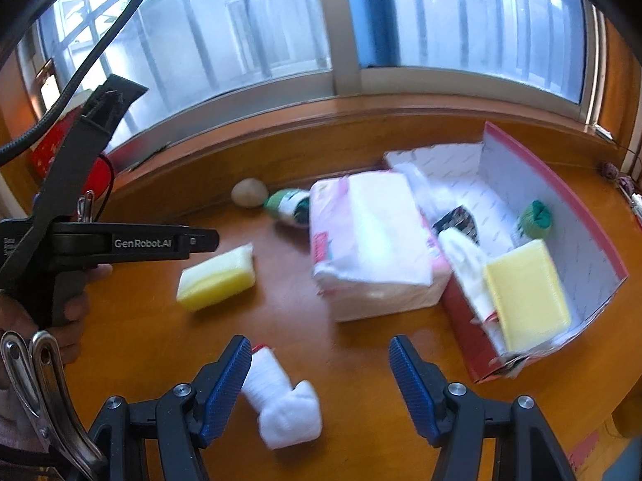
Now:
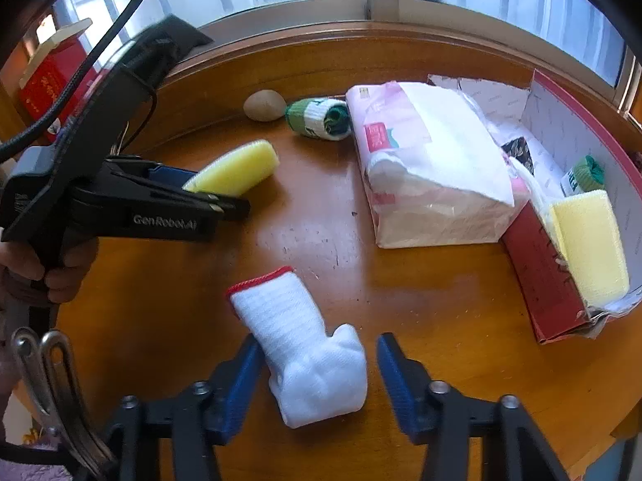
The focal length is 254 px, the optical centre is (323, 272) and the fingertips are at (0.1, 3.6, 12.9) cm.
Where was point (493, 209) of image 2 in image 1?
[417, 287]
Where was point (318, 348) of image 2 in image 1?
[281, 398]
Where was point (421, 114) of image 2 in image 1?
[358, 217]
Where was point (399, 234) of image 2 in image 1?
[347, 312]
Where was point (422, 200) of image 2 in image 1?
[356, 291]
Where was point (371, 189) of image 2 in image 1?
[318, 287]
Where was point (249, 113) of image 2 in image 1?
[236, 200]
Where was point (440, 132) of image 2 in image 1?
[373, 230]
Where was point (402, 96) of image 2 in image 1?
[346, 201]
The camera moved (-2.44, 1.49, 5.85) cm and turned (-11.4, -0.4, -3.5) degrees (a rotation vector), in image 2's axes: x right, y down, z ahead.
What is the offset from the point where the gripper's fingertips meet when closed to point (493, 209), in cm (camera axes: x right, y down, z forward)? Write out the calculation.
Same point in image 1: (417, 287)
Lens distortion: too large to triangulate
Estimated depth ≈ 11.4 cm
Right of the camera ≈ 9.4 cm
Down from the camera ≈ -3.5 cm
Offset = (right, down, depth) - fingertips = (9.4, -3.5, 11.4) - (0.1, 3.6, 12.9) = (9.3, -7.1, -1.5) cm
If I closed now, would that point be between the fingertips? no
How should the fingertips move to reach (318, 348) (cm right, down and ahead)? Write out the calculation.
Same point in image 1: (281, 398)
Lens distortion: too large to triangulate
Estimated depth ≈ 10.0 cm
Right of the camera = (x - centre x) · depth / focal length = (318 - 323) · 10.0 / 254 = -0.2 cm
Down from the camera = (y - centre y) · depth / focal length = (348 - 272) · 10.0 / 254 = 3.0 cm
Offset = (right, down, depth) - fingertips = (-0.2, 3.0, 10.0) - (0.1, 3.6, 12.9) = (-0.3, -0.6, -2.9) cm
If I closed now, would that point be between the fingertips? maybe
